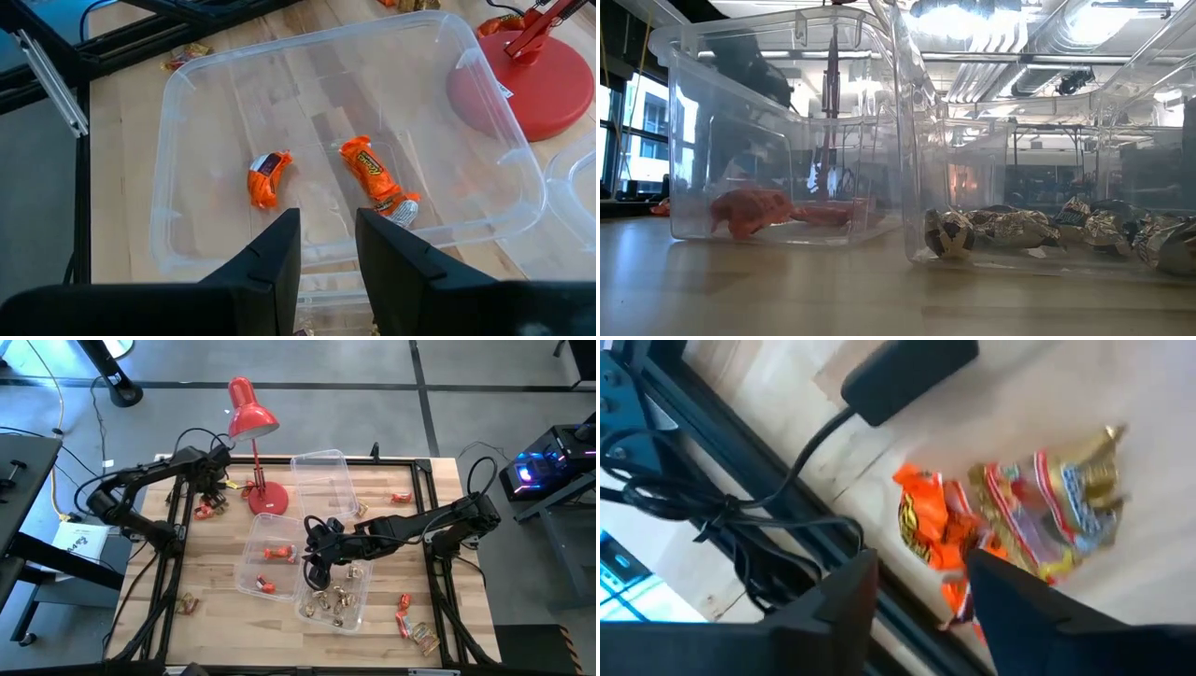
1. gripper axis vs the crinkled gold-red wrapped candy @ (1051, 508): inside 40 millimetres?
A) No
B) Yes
A
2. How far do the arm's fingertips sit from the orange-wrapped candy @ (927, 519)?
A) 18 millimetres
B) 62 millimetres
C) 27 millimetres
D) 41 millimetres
D
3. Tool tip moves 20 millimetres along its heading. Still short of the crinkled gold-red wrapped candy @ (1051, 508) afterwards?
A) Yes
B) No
A
